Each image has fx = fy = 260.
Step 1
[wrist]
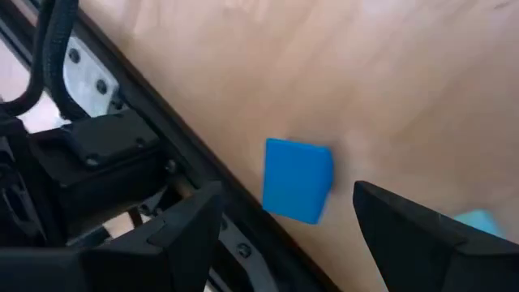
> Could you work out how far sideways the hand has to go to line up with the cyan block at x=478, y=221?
7.9 cm to the right
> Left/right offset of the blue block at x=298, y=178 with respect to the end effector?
0.7 cm to the right
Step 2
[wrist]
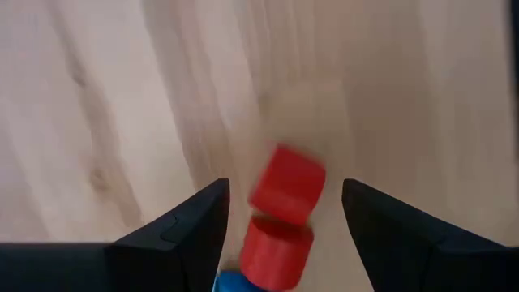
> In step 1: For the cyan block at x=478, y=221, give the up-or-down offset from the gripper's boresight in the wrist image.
0.9 cm down
